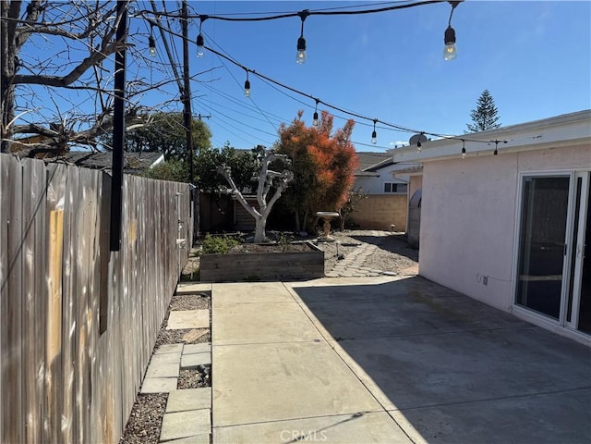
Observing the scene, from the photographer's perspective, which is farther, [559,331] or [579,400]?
[559,331]

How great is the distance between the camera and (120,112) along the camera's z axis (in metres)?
2.36

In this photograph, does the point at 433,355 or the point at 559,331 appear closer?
the point at 433,355

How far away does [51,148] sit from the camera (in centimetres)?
266

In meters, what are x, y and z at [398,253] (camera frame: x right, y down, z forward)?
(2.94, 0.91, 11.45)

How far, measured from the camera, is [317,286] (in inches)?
291

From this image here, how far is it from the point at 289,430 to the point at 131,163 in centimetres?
254

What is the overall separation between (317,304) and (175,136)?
3486 mm

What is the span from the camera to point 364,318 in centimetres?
552

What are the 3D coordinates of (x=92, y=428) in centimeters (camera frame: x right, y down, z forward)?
(-105, 107, 208)

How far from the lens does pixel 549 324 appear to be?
5199 millimetres

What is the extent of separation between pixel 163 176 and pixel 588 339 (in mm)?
11918

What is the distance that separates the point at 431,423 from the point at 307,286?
14.6 ft

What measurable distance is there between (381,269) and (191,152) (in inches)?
263

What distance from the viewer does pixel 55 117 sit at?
273 cm

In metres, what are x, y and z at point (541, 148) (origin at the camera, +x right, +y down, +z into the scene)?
(3.25, -0.97, 5.30)

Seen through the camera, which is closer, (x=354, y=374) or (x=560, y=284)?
(x=354, y=374)

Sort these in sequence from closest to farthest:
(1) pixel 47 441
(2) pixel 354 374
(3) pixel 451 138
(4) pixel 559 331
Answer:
1. (1) pixel 47 441
2. (2) pixel 354 374
3. (4) pixel 559 331
4. (3) pixel 451 138

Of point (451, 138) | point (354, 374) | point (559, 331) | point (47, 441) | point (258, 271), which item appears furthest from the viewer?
point (258, 271)

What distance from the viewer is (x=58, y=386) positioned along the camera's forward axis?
5.33 feet

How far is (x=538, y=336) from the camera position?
4.96m

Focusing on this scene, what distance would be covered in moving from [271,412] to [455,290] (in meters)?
5.16

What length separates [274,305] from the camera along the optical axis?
604 centimetres
